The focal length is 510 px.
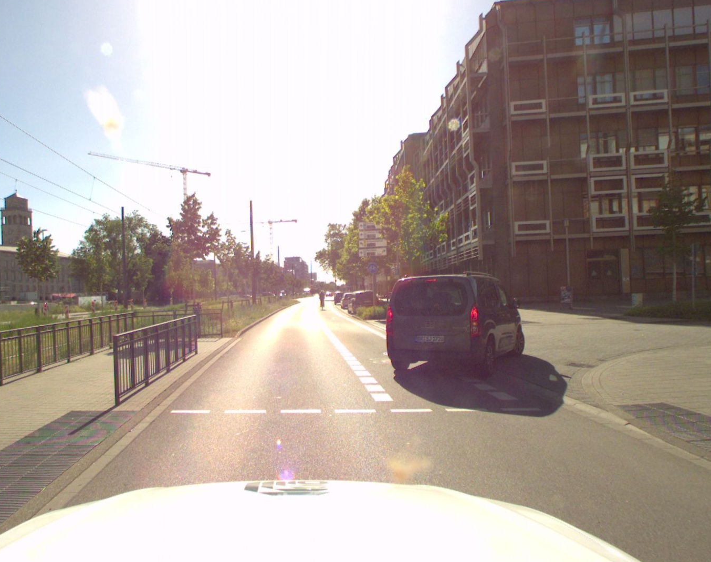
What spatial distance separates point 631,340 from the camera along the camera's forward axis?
46.0 feet

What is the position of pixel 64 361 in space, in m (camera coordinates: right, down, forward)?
(-6.91, 1.87, 11.08)

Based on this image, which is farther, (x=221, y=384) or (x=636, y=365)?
(x=636, y=365)

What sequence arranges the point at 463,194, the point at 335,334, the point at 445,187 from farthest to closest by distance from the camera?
1. the point at 445,187
2. the point at 463,194
3. the point at 335,334

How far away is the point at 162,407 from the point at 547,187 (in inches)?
1405

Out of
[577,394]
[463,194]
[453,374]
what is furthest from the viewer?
[463,194]

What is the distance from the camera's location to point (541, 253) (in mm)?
37530

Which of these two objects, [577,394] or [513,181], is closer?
[577,394]

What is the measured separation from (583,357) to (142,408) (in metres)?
9.03

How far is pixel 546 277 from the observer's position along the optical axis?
37.5 m

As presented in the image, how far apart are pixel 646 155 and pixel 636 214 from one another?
1031 centimetres

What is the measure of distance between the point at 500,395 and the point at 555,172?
3340cm

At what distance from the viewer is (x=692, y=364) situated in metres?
10.0

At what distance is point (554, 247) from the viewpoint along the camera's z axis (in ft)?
120

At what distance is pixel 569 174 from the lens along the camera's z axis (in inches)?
1441

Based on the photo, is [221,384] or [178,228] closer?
[221,384]

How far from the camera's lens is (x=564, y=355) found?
1174cm

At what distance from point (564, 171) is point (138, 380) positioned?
3581cm

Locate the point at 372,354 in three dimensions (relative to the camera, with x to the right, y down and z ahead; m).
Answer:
(0.28, 1.72, 12.11)

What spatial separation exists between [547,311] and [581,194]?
13.4m

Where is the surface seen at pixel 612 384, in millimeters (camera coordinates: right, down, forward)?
(3758, 1547, 8332)

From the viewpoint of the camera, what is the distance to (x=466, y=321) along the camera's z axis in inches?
345

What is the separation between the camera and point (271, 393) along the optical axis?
7.50 metres
